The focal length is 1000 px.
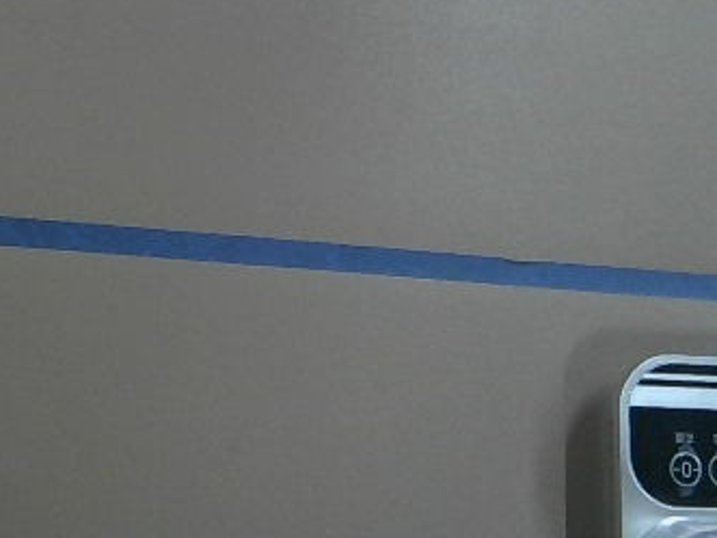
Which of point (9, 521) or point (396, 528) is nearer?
point (9, 521)

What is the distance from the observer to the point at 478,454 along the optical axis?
1.184 feet

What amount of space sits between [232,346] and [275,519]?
59mm

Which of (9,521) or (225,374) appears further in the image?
(225,374)

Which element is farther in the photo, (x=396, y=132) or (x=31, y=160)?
(x=396, y=132)

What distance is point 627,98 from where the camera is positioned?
1.298 feet

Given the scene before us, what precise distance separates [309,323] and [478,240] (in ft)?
0.230

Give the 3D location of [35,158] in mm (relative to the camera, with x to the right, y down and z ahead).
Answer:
(-109, -37, 330)

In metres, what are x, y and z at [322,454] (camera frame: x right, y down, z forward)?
(-0.012, 0.063, 0.345)

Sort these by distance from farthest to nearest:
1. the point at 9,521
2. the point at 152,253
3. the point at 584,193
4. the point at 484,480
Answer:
1. the point at 584,193
2. the point at 484,480
3. the point at 152,253
4. the point at 9,521

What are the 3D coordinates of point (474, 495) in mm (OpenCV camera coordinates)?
(39, 79, 359)

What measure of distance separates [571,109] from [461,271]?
78 millimetres

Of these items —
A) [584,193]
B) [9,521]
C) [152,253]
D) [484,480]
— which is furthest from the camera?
[584,193]

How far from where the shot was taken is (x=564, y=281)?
37.9 cm

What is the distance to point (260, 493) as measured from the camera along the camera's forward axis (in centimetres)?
33.8

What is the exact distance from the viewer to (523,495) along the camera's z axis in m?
0.364

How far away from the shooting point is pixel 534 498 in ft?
1.197

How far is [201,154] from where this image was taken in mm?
346

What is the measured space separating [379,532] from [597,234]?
0.136 metres

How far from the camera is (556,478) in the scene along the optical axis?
0.368 metres

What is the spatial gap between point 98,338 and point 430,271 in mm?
120

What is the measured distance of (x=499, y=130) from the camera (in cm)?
37.9

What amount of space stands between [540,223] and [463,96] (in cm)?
5.5
